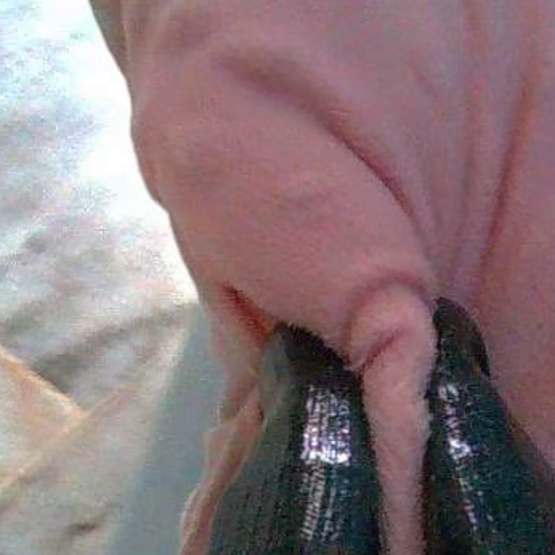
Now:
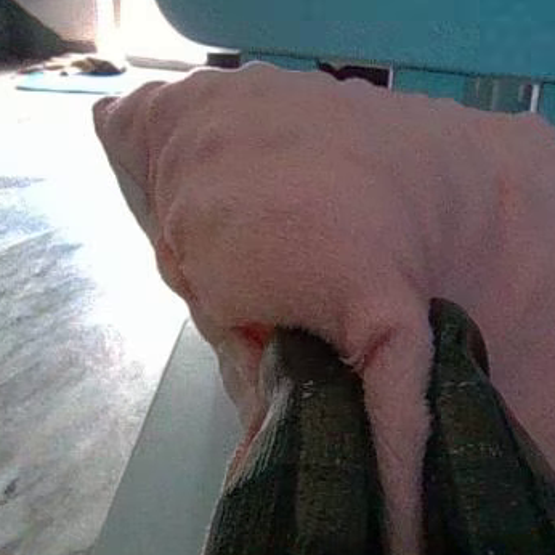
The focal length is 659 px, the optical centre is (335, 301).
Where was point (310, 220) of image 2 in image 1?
moved
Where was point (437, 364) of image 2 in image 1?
on the gripper
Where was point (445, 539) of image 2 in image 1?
on the gripper
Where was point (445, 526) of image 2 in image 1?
on the gripper
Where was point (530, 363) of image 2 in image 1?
moved
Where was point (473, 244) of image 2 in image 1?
moved
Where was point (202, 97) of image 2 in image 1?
moved
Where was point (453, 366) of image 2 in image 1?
on the gripper
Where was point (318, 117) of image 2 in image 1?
moved
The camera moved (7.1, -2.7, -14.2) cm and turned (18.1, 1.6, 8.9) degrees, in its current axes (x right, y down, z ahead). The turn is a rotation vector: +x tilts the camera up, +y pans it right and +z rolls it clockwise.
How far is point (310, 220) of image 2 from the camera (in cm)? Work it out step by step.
Match in image 1: it moved, so can't triangulate
Estimated depth ≈ 8.2 cm
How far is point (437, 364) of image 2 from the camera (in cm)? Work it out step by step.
Match in image 1: it moves with the camera, so can't triangulate
Estimated depth ≈ 7.2 cm
